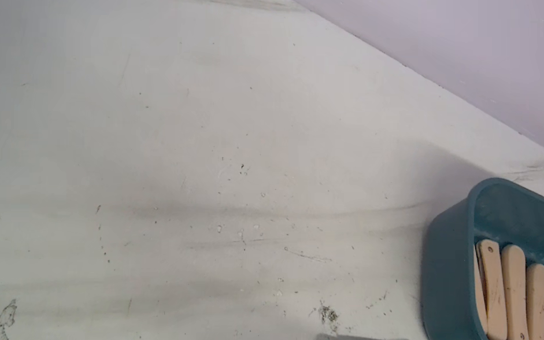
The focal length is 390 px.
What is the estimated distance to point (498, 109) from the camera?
0.54 metres

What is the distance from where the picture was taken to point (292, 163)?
1.226 ft

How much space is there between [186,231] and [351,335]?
0.523ft

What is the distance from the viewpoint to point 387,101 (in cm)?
46.3

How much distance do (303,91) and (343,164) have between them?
0.08 meters

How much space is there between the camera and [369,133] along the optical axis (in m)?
0.43

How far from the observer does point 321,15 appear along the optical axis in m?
0.49

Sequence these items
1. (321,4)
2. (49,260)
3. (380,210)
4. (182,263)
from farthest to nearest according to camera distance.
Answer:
(321,4) > (380,210) > (182,263) > (49,260)

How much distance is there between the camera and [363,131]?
0.43 meters

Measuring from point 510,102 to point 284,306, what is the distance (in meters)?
0.40

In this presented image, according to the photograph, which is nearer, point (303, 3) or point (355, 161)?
point (355, 161)

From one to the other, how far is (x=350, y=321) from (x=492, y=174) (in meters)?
0.27

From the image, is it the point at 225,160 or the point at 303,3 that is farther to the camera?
the point at 303,3

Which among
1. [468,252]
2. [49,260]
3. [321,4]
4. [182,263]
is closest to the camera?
[49,260]

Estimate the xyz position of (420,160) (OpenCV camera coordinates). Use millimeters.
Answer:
(156, -7, 445)

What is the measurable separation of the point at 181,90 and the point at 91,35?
9.1 cm

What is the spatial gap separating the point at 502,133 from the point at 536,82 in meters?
0.06

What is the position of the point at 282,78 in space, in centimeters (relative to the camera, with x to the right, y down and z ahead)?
(0.9, -8.5, 41.5)

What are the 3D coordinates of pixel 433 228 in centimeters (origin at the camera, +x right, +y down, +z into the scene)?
(15.0, 5.4, 38.5)

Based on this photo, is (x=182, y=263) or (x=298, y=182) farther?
(x=298, y=182)

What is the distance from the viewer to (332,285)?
336 millimetres

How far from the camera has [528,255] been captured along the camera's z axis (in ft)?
1.45

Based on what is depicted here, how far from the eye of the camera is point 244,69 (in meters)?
0.40
